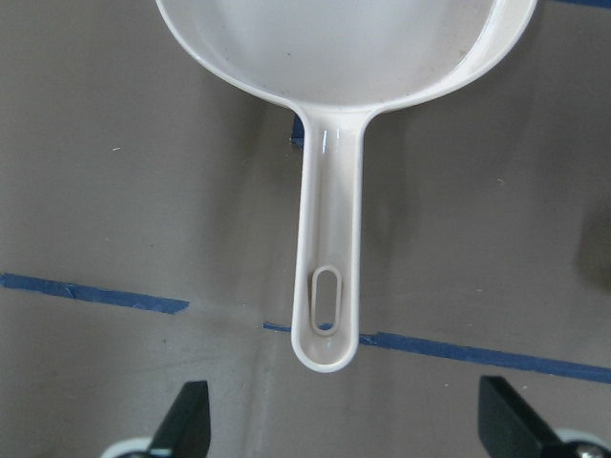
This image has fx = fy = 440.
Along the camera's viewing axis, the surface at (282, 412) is 28.4 cm out.
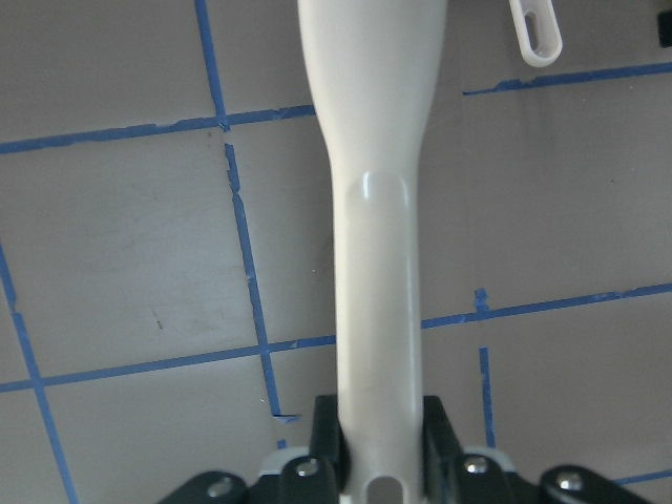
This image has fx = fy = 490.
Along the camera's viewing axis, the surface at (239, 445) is 56.5 cm out.
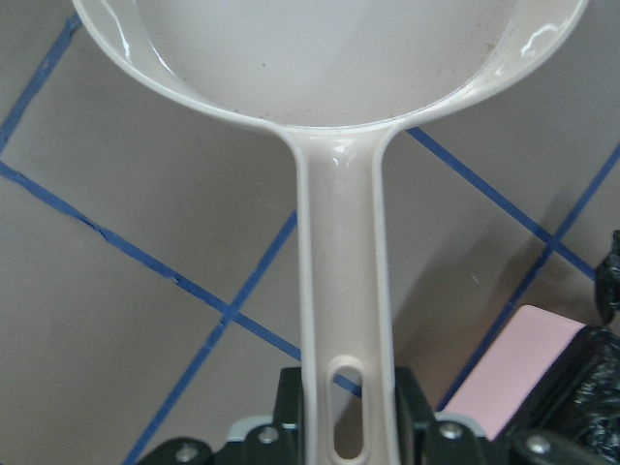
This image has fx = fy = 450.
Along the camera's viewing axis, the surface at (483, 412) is 40.7 cm out.
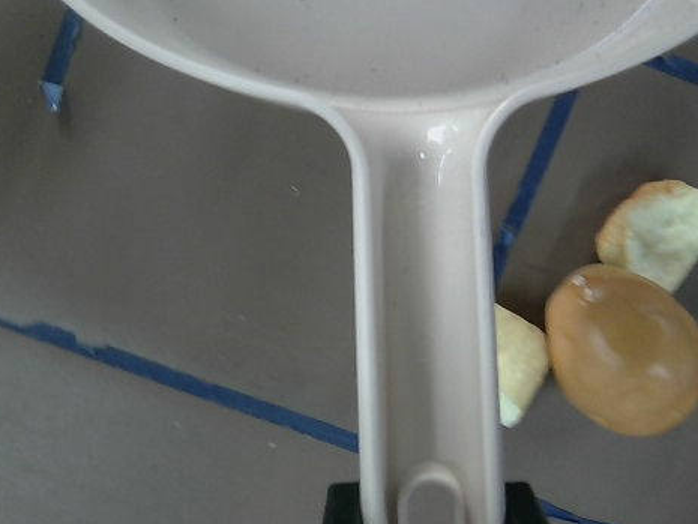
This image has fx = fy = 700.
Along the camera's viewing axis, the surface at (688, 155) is 38.5 cm out.
